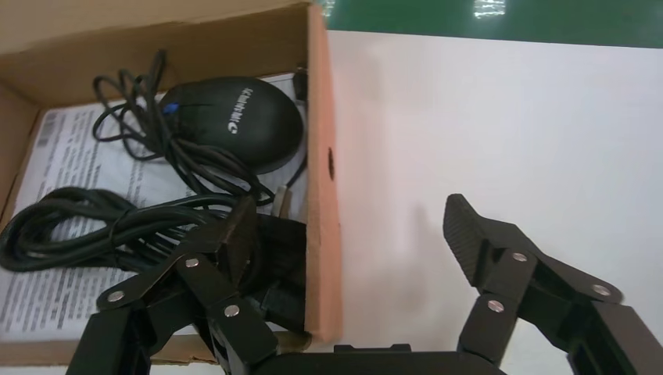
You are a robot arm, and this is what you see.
Can you tell if the point at (94, 115) is closer to the camera than the point at (360, 244)? Reply YES or NO. Answer: NO
Checking: how far is the point at (216, 26) from my camera right now? Answer: Its depth is about 20 cm.
Would you say the point at (213, 144) sits under 40 cm away from the camera? Reply YES or NO. Answer: YES
is the camera less than 10 cm away from the point at (528, 127)
Reply YES or NO. Answer: NO
From this vantage point, how far off is the point at (397, 321)? Answer: 18 cm, roughly.
Quick one: depth of the point at (633, 45)? Answer: Looks like 20 cm.
